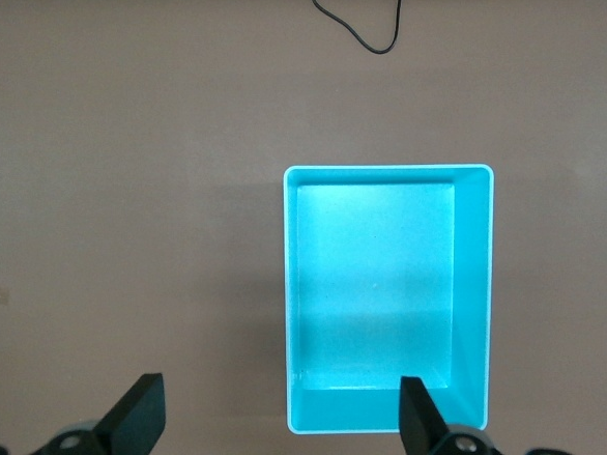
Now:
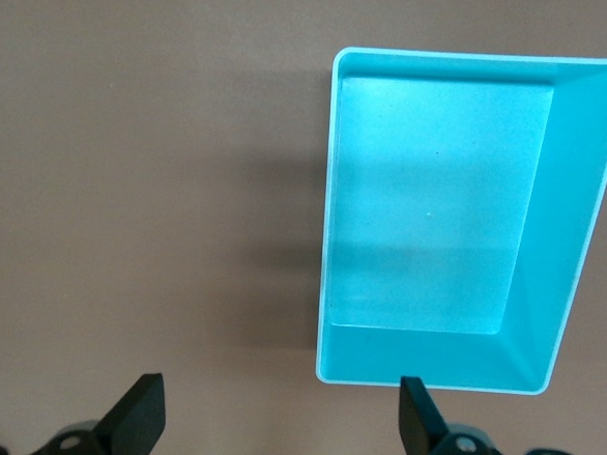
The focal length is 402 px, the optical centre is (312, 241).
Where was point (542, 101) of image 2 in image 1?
[447, 194]
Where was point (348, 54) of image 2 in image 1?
[294, 170]
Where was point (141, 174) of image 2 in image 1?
[141, 267]
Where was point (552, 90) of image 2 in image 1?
[453, 186]
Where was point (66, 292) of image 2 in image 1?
[70, 374]
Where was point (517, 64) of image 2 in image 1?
[412, 170]
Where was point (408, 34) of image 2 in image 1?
[342, 154]
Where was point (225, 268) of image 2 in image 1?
[209, 343]
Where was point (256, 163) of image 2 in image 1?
[234, 253]
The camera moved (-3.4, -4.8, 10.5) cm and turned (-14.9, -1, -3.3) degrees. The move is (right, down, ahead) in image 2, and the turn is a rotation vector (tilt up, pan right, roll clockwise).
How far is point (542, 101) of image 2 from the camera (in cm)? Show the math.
Same point in image 1: (447, 194)
Lens distortion: small
Corrected for the turn = (447, 194) rotated by (14.9, 1, 3.3) degrees = (470, 90)
Disparity in x = 470 − 542 = -72 px
Pixels from centre = 470 − 312 = 158 px
Depth = (focal length × move right − pixels from centre × move ahead) / disparity = (402 × (-3.4) − 158 × 10.5) / (-72) = (-1366.8 − 1659) / (-72) = -3025.8 / (-72) = 42.0 cm
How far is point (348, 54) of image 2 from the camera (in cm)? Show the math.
Same point in image 1: (294, 170)
Lens distortion: small
Corrected for the turn = (294, 170) rotated by (14.9, 1, 3.3) degrees = (307, 54)
Disparity in x = 307 − 348 = -41 px
Pixels from centre = 307 − 312 = -5 px
Depth = (focal length × move right − pixels from centre × move ahead) / disparity = (402 × (-3.4) − (-5) × 10.5) / (-41) = (-1366.8 − (-52.5)) / (-41) = -1314.3 / (-41) = 32.1 cm
